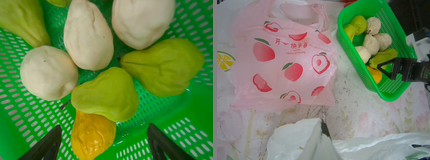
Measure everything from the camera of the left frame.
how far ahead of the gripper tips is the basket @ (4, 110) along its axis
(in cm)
1.3 cm
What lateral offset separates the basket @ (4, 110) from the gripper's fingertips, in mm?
115 mm left
